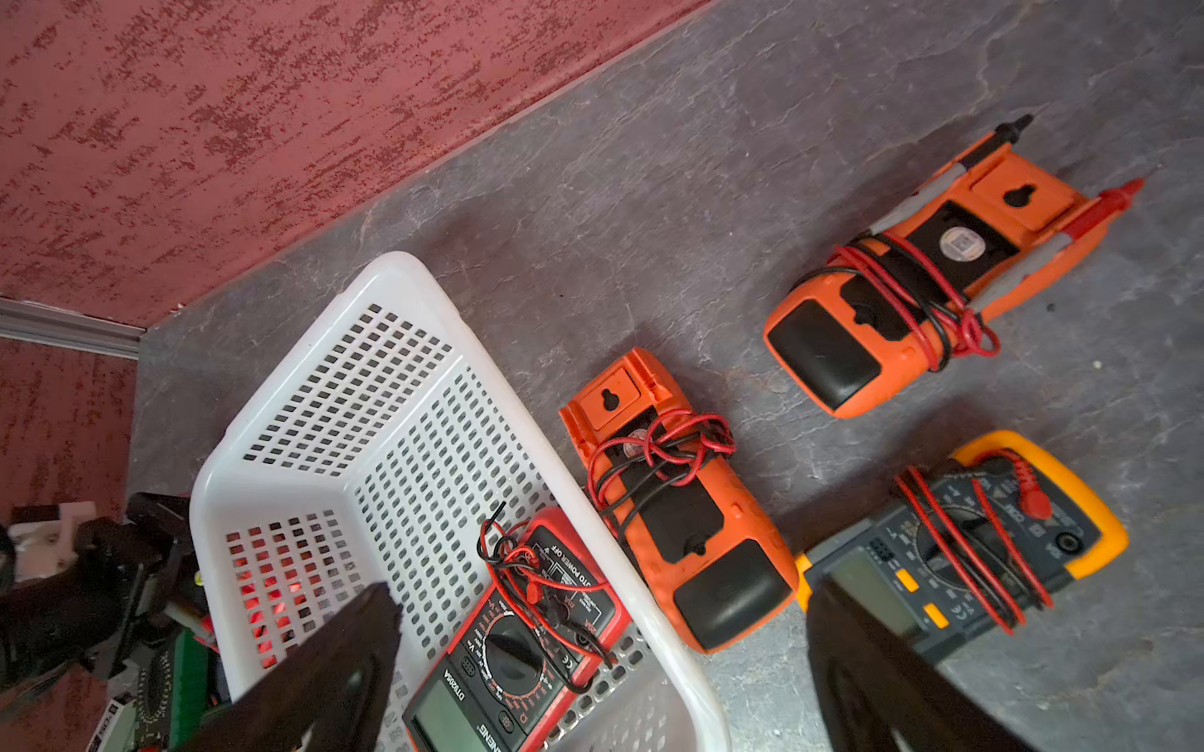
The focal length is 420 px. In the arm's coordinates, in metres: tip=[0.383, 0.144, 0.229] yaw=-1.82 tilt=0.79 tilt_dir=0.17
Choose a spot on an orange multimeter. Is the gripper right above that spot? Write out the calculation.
Orange multimeter: pixel (708, 552)
Where the gripper would land: (703, 532)
Error right in the image ~ 0.002 m
Error up in the image ~ -0.010 m
Image right, in the arm's axes = (cos(yaw), sin(yaw)) = (cos(-1.82), sin(-1.82)) = (-0.247, -0.969)
Image up, in the arm's axes = (-sin(yaw), cos(yaw)) = (0.969, -0.247)
Move = error right * image right + error up * image up = 0.002 * (-0.247, -0.969) + (-0.010) * (0.969, -0.247) = (-0.010, 0.001) m
Target = tip + move = (0.383, 0.144) + (-0.010, 0.001) = (0.373, 0.145) m
Length of the move = sqrt((-0.010)**2 + 0.001**2) = 0.010 m
Lined up (within 0.02 m)? 0.010 < 0.02, so yes
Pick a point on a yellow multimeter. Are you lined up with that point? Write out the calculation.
Yellow multimeter: pixel (925, 562)
Where the gripper would land: (703, 532)
Error right in the image ~ 0.108 m
Error up in the image ~ -0.011 m
Image right, in the arm's axes = (cos(yaw), sin(yaw)) = (cos(-1.82), sin(-1.82)) = (-0.247, -0.969)
Image up, in the arm's axes = (-sin(yaw), cos(yaw)) = (0.969, -0.247)
Move = error right * image right + error up * image up = 0.108 * (-0.247, -0.969) + (-0.011) * (0.969, -0.247) = (-0.037, -0.102) m
Target = tip + move = (0.383, 0.144) + (-0.037, -0.102) = (0.346, 0.042) m
Length of the move = sqrt((-0.037)**2 + (-0.102)**2) = 0.109 m
Lined up (within 0.02 m)? 0.109 >= 0.02, so no
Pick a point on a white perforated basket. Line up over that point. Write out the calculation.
White perforated basket: pixel (382, 442)
Where the gripper would land: (703, 532)
Error right in the image ~ -0.298 m
Error up in the image ~ 0.057 m
Image right, in the arm's axes = (cos(yaw), sin(yaw)) = (cos(-1.82), sin(-1.82)) = (-0.247, -0.969)
Image up, in the arm's axes = (-sin(yaw), cos(yaw)) = (0.969, -0.247)
Move = error right * image right + error up * image up = -0.298 * (-0.247, -0.969) + 0.057 * (0.969, -0.247) = (0.129, 0.275) m
Target = tip + move = (0.383, 0.144) + (0.129, 0.275) = (0.512, 0.419) m
Length of the move = sqrt(0.129**2 + 0.275**2) = 0.304 m
Lined up before moving (within 0.02 m)? 0.304 >= 0.02, so no
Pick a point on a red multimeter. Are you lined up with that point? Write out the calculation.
Red multimeter: pixel (495, 695)
Where the gripper would land: (703, 532)
Error right in the image ~ -0.140 m
Error up in the image ~ -0.102 m
Image right, in the arm's axes = (cos(yaw), sin(yaw)) = (cos(-1.82), sin(-1.82)) = (-0.247, -0.969)
Image up, in the arm's axes = (-sin(yaw), cos(yaw)) = (0.969, -0.247)
Move = error right * image right + error up * image up = -0.140 * (-0.247, -0.969) + (-0.102) * (0.969, -0.247) = (-0.064, 0.161) m
Target = tip + move = (0.383, 0.144) + (-0.064, 0.161) = (0.319, 0.305) m
Length of the move = sqrt((-0.064)**2 + 0.161**2) = 0.173 m
Lined up (within 0.02 m)? 0.173 >= 0.02, so no
